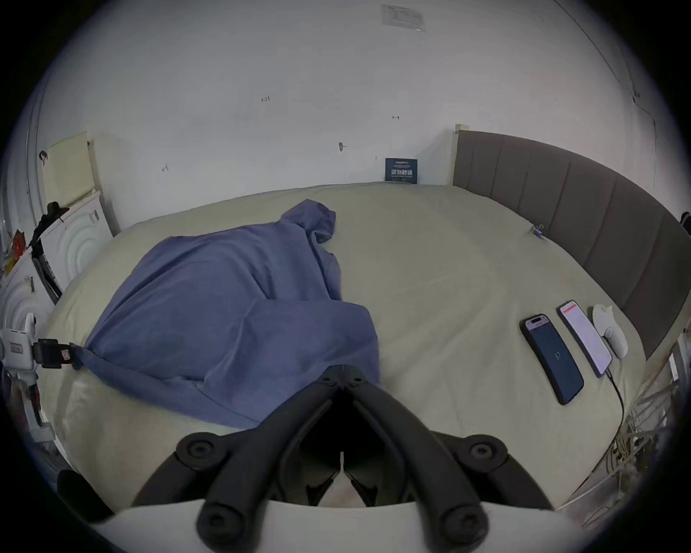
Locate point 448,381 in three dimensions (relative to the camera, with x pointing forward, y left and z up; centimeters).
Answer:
(19.2, -11.6, -11.7)

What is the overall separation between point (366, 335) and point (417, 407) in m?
0.096

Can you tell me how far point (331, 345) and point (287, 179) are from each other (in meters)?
0.942

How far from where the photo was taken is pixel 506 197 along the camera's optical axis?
0.551 m

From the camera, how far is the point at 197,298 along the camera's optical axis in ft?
0.818

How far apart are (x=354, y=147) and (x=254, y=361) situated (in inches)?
38.95

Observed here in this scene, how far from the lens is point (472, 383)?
0.604 ft

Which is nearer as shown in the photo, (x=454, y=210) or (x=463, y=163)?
(x=454, y=210)

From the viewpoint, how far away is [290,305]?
0.781 ft

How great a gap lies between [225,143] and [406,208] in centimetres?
89.9

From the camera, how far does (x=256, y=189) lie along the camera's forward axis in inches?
35.94

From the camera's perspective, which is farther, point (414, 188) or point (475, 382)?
point (414, 188)

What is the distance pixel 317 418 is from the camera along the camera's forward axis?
6.5cm

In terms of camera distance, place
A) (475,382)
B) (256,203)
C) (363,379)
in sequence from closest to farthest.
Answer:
1. (363,379)
2. (475,382)
3. (256,203)

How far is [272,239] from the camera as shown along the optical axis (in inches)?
13.89

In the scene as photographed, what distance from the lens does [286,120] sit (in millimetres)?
736

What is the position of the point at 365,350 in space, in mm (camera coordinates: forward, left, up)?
(199, -20, -74)

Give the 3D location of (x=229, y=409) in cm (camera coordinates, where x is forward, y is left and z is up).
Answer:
(14.7, 11.1, -12.6)

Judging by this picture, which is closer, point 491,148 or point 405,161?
point 491,148

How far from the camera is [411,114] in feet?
2.514

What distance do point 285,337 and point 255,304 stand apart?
2.71 inches

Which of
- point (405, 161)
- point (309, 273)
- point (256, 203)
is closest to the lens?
point (309, 273)

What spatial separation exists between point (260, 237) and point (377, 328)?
26.8 centimetres
